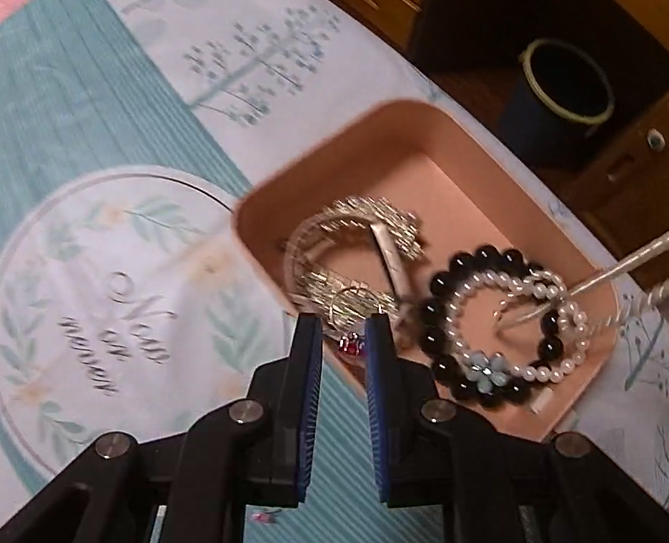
Q: For the log: distance between point 156,128 and the pink tray located at 432,129, in centimeters?
A: 17.3 cm
Q: What is the distance between the camera and point 345,381, in centimeters?
A: 22.7 cm
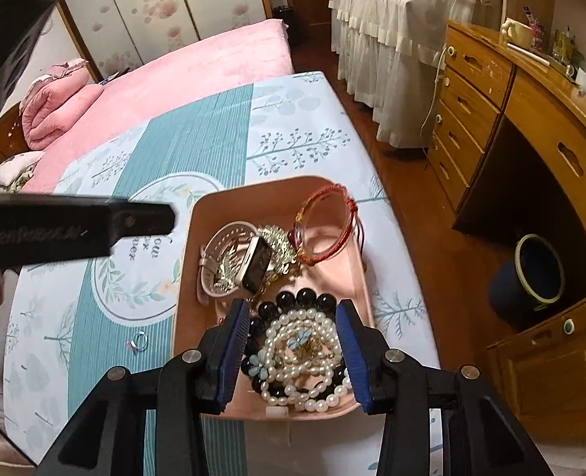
Q: For the log: distance between the pink tray located at 192,275 and the watch located at 257,264, in centimeters?
A: 5.4 cm
Q: What is the distance between the camera and point 290,367, in centimeters?
A: 16.3 cm
